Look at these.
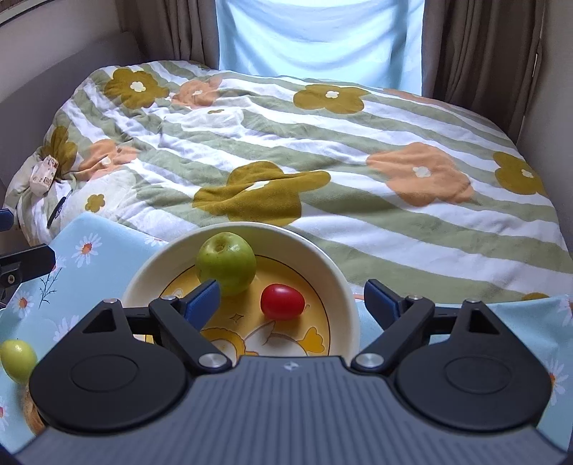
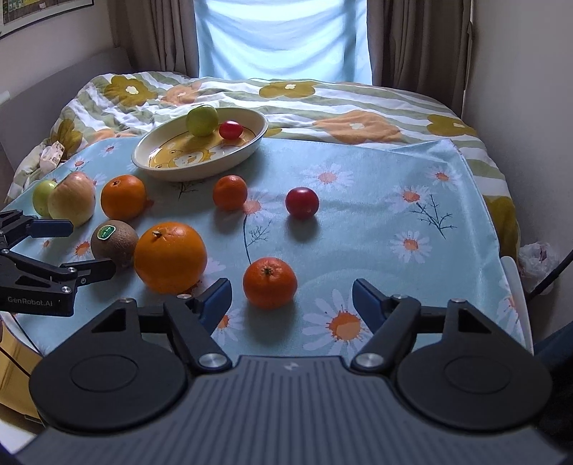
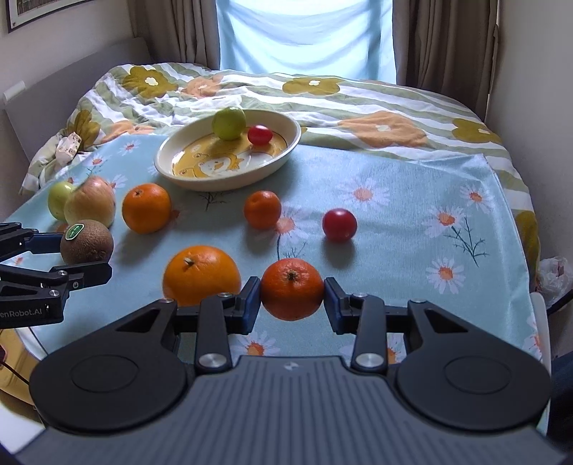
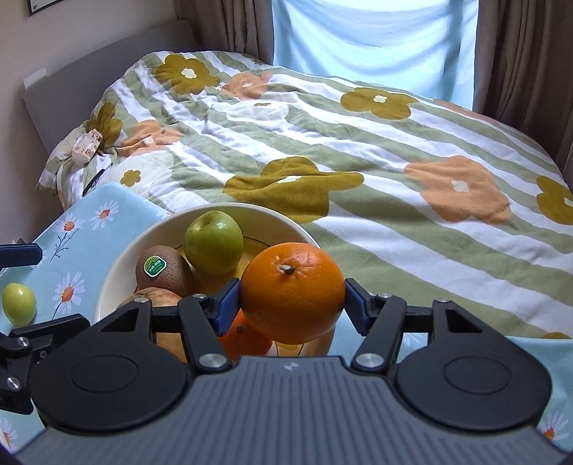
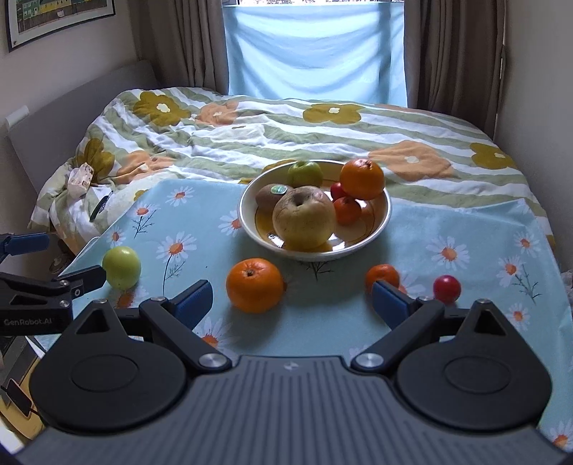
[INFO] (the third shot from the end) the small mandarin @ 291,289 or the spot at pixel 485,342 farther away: small mandarin @ 291,289
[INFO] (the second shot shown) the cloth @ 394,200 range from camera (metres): 0.271
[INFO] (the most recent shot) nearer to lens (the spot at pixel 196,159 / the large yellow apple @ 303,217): large yellow apple @ 303,217
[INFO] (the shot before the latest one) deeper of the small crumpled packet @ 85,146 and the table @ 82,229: small crumpled packet
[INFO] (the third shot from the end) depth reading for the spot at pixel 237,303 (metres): 0.101
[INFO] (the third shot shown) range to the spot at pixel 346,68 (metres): 1.387
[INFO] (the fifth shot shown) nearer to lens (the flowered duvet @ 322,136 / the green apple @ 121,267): green apple
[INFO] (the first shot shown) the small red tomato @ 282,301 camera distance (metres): 0.202
